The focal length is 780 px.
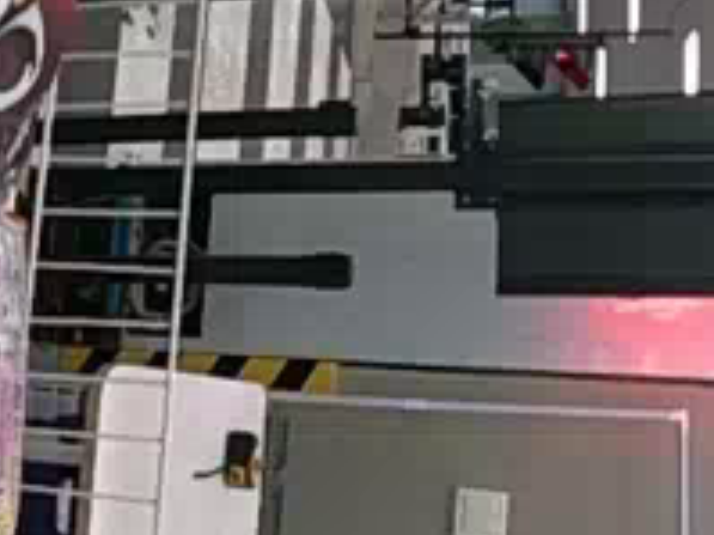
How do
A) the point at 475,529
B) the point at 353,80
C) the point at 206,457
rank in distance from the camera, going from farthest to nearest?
the point at 353,80 > the point at 475,529 > the point at 206,457

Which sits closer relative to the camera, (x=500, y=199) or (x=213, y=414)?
(x=213, y=414)

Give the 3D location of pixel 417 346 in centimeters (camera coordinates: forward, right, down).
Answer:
(197.2, 14.6, 20.0)

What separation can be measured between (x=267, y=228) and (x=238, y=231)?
0.079 m

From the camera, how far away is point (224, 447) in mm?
1066

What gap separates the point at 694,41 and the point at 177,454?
583.8 cm

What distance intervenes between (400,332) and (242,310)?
419 mm

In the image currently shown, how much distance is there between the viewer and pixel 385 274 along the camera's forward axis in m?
2.003

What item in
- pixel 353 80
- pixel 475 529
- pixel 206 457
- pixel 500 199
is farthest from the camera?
pixel 353 80

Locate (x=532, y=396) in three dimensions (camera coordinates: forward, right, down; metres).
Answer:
(1.955, 0.424, 0.320)

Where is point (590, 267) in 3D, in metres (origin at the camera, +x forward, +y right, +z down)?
(1.266, 0.359, 0.002)

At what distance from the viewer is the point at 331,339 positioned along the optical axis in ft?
6.580

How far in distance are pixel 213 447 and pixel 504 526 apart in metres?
1.038

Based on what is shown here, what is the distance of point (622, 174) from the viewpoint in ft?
4.055

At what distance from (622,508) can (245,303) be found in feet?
3.384

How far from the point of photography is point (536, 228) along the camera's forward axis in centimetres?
128.8

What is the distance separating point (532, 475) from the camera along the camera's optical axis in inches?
73.33

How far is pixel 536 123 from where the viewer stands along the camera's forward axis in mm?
1333

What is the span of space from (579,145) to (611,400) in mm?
851

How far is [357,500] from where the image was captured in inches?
75.86

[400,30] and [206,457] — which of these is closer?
[206,457]

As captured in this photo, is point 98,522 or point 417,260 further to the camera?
point 417,260

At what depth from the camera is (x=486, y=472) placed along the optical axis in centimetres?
188.3
